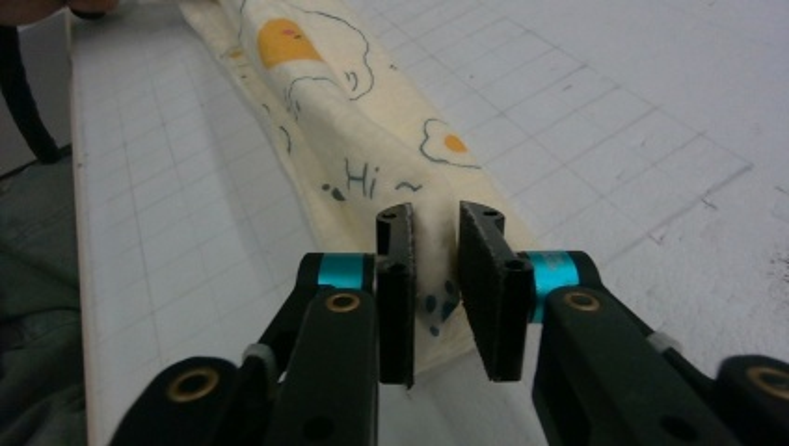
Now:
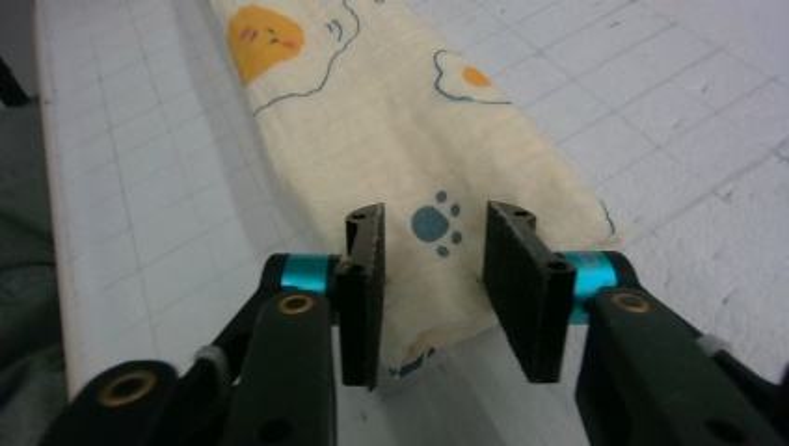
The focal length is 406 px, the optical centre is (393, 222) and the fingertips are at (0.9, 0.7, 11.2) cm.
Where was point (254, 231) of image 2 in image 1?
[255, 275]
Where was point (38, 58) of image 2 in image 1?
[73, 127]
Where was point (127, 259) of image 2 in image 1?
[142, 304]
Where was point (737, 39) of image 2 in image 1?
[672, 99]
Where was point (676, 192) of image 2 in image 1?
[616, 236]
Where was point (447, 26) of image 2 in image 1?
[424, 92]
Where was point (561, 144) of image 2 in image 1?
[518, 194]
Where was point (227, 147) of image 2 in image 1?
[234, 201]
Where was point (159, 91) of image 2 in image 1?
[174, 154]
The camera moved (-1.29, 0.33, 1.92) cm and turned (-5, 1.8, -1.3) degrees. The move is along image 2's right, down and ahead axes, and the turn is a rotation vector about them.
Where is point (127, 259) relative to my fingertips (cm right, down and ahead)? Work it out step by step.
Match in image 1: (142, 304)
Lens distortion: small
Corrected for the turn = (142, 304) rotated by (5, -1.8, 1.3) degrees = (126, 263)
Shift in y = 263 - 259 = 4 px, too small to triangulate
Estimated depth: about 14.1 cm
Right of the camera = (x - centre x) * depth / focal length = (127 - 393) * 14.1 / 406 = -9.2 cm
Down from the camera = (y - centre y) * depth / focal length = (259 - 222) * 14.1 / 406 = 1.3 cm
From the fingertips = (right, down, depth) - fingertips = (-9.2, 1.3, 14.1) - (0.9, 0.7, 11.2) = (-10.1, 0.6, 2.9) cm
Would closing now pinch that exact spot? no
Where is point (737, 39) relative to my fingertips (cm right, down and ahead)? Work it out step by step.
Match in image 1: (672, 99)
Lens distortion: small
Corrected for the turn = (672, 99) rotated by (5, -1.8, 1.3) degrees = (665, 69)
Shift in x = 665 - 737 = -72 px
Pixels from centre = 665 - 393 = 272 px
Depth = (focal length * move right - pixels from centre * move ahead) / shift = (406 * (-1.29) - 272 * 1.92) / (-72) = (-523.74 - 522.24) / (-72) = -1045.98 / (-72) = 14.5 cm
Right of the camera = (x - centre x) * depth / focal length = (737 - 393) * 14.5 / 406 = 12.3 cm
Down from the camera = (y - centre y) * depth / focal length = (39 - 222) * 14.5 / 406 = -6.5 cm
From the fingertips = (right, down, depth) - fingertips = (12.3, -6.5, 14.5) - (0.9, 0.7, 11.2) = (11.4, -7.2, 3.3) cm
Would closing now pinch that exact spot? no
